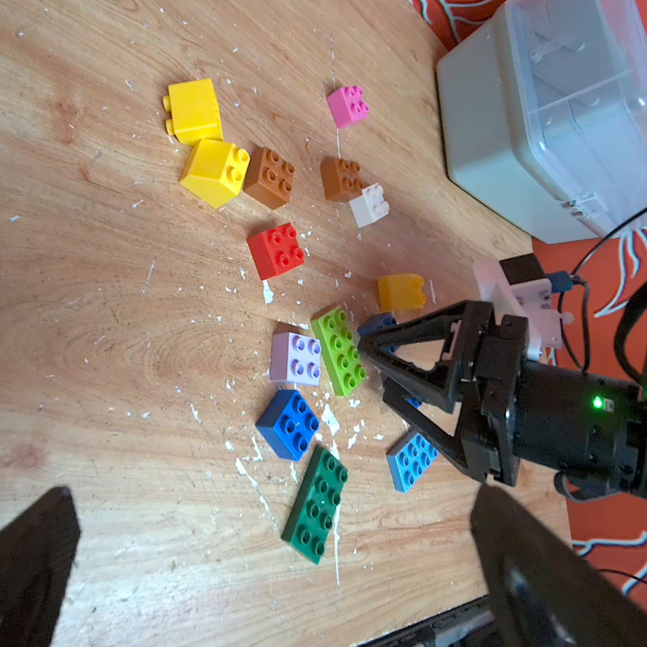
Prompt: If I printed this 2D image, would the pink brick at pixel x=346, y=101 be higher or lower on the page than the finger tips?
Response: higher

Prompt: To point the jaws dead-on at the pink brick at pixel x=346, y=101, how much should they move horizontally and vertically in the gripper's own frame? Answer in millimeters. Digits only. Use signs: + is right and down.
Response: (+74, -57)

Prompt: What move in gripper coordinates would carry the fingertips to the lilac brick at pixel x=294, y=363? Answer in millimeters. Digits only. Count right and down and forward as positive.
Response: (+17, +92, +169)

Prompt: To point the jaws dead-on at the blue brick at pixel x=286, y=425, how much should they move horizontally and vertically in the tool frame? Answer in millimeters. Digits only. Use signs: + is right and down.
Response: (+11, +116)

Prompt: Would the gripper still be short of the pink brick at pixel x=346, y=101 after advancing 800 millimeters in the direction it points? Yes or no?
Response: no

